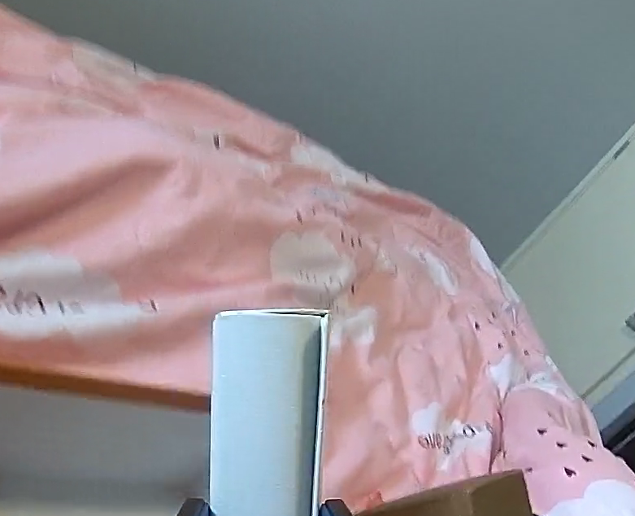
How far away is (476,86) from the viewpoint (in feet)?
7.475

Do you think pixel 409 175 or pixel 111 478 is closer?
pixel 111 478

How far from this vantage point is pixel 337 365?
2.201 ft

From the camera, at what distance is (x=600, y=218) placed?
250.0 centimetres

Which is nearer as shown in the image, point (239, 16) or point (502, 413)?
point (502, 413)

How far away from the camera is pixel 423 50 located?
2147 millimetres

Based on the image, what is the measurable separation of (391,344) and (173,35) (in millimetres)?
1471

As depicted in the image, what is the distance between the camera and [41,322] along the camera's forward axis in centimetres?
41.4

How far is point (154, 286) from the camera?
0.518 metres

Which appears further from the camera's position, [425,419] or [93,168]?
[425,419]

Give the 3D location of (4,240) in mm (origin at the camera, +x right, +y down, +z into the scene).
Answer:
(-248, -22, 442)

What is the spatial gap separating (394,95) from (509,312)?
115.1 cm

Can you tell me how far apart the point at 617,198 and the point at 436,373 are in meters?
2.014

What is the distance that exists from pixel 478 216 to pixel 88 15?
178.4 cm

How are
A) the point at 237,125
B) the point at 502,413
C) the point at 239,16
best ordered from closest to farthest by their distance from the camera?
the point at 502,413 → the point at 237,125 → the point at 239,16

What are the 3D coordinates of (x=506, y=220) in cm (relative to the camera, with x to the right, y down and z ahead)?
(86.1, -18.9, 269.9)

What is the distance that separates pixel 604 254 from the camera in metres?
2.415

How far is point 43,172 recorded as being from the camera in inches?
18.70

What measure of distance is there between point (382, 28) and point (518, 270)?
1.329m

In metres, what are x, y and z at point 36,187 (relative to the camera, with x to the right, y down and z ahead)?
(-0.228, -0.065, 0.462)

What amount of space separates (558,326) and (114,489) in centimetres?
241.8

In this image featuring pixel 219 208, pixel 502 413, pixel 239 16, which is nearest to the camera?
pixel 219 208

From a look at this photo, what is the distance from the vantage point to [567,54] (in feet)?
7.411
